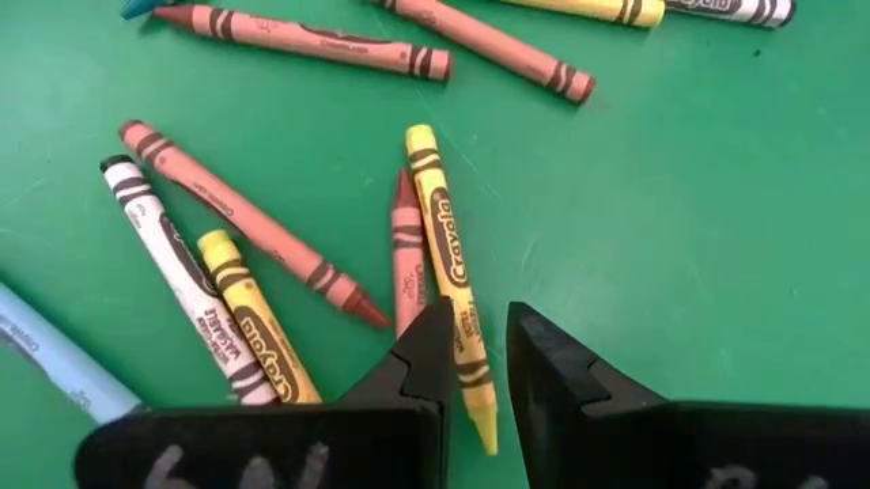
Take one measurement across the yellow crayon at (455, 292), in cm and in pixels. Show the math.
Actual size ≈ 9.1 cm
Endpoints: (416, 126), (493, 455)
Size in pixels = √((493 - 416)² + (455 - 126)²) = 338 px
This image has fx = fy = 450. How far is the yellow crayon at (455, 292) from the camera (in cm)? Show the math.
Distance from the camera = focal length × actual size / size in pixels = 450 × 9.1 / 338 = 12.1 cm
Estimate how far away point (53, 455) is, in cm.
11.0
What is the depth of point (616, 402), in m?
0.060
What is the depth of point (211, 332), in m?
0.113
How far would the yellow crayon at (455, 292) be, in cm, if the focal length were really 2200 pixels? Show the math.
Distance from the camera = focal length × actual size / size in pixels = 2200 × 9.1 / 338 = 59.2 cm
